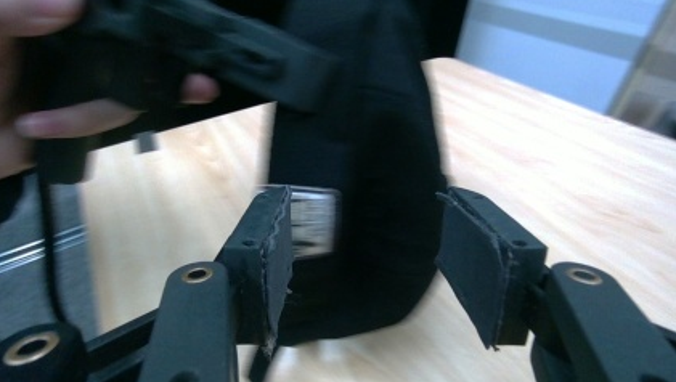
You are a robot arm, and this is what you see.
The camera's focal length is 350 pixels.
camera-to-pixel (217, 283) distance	63 mm
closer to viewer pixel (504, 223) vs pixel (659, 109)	pixel (504, 223)
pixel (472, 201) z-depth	91 mm
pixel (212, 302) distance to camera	58 mm
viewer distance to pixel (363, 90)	145 mm
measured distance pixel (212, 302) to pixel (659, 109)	1642 mm
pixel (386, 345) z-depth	221 mm
